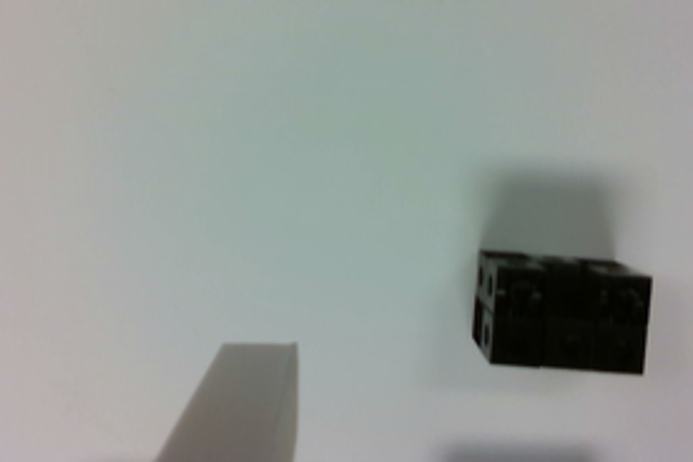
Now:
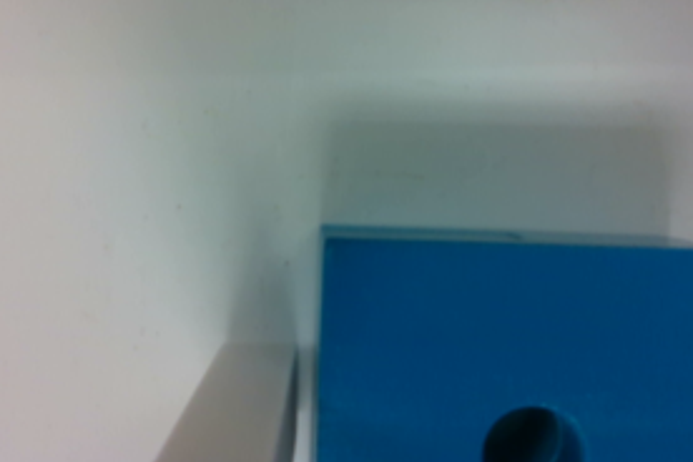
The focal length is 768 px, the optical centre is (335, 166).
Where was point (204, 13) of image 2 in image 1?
[380, 408]
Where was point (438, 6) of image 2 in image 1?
[489, 403]
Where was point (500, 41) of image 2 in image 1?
[519, 419]
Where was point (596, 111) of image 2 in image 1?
[565, 451]
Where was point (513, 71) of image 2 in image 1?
[525, 433]
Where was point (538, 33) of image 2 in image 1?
[537, 415]
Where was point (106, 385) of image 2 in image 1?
out of view
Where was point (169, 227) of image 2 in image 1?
out of view
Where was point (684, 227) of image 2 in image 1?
out of view
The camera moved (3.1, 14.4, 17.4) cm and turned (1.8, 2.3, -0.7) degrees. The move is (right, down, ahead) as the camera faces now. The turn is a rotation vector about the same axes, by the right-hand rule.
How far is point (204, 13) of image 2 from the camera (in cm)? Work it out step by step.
Same point in image 1: (380, 408)
Lens distortion: small
Without the rotation = (380, 408) rotated by (-1.8, -2.3, 0.7) degrees = (346, 435)
Parallax in y = 435 - 13 = 422 px
Pixels from centre = 435 - 166 = 269 px
Depth = (focal length · move down - pixels from centre · move ahead) / parallax = (768 · 14.4 - 269 · 17.4) / 422 = (11059.2 - 4680.6) / 422 = 6378.6 / 422 = 15.1 cm
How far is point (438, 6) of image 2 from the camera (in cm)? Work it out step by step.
Same point in image 1: (489, 403)
Lens distortion: small
Without the rotation = (489, 403) rotated by (-1.8, -2.3, 0.7) degrees = (456, 430)
Parallax in y = 430 - 6 = 424 px
Pixels from centre = 430 - 166 = 264 px
Depth = (focal length · move down - pixels from centre · move ahead) / parallax = (768 · 14.4 - 264 · 17.4) / 424 = (11059.2 - 4593.6) / 424 = 6465.6 / 424 = 15.2 cm
